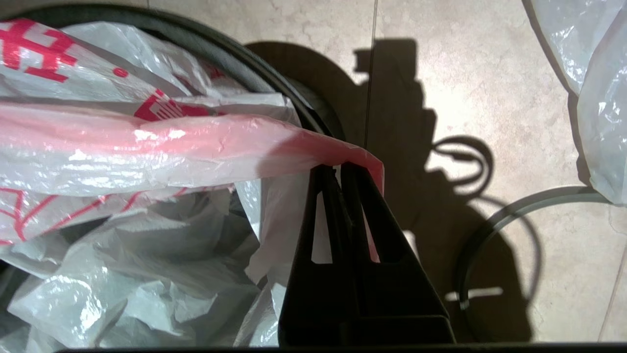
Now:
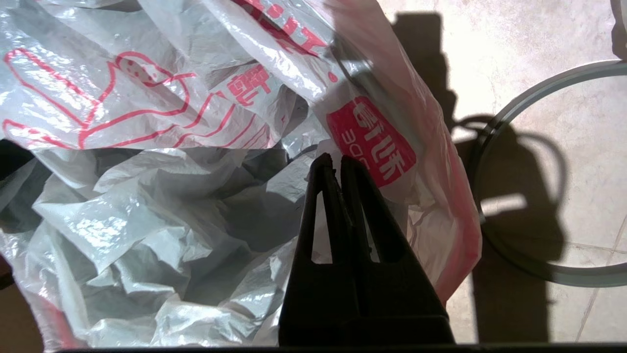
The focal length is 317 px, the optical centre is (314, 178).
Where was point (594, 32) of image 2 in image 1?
[562, 161]
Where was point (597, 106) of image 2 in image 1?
[569, 223]
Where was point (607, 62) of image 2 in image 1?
[574, 187]
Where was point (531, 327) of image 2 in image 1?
out of view
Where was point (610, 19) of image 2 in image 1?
[574, 152]
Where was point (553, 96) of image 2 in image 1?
[531, 212]
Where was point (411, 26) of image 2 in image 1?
[401, 144]
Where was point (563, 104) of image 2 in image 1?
[539, 220]
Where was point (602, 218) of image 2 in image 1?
[582, 323]
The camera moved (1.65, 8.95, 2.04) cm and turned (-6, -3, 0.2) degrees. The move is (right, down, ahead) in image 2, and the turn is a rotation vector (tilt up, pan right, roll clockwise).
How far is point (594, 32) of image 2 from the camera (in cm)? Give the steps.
Match in image 1: (562, 161)
Lens distortion: small
Corrected for the turn = (562, 161) rotated by (6, 3, -0.2) degrees = (593, 125)
Disparity in y = 125 − 32 = 93 px
Pixels from centre = 125 − 178 = -53 px
Depth = (focal length × move down − pixels from centre × move ahead) / disparity = (317 × 8.95 − (-53) × 2.04) / 93 = (2837.15 − (-108.12)) / 93 = 2945.27 / 93 = 31.7 cm
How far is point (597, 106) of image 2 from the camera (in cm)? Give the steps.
Match in image 1: (569, 223)
Lens distortion: small
Corrected for the turn = (569, 223) rotated by (6, 3, -0.2) degrees = (595, 190)
Disparity in y = 190 − 106 = 84 px
Pixels from centre = 190 − 178 = 12 px
Depth = (focal length × move down − pixels from centre × move ahead) / disparity = (317 × 8.95 − 12 × 2.04) / 84 = (2837.15 − 24.48) / 84 = 2812.67 / 84 = 33.5 cm
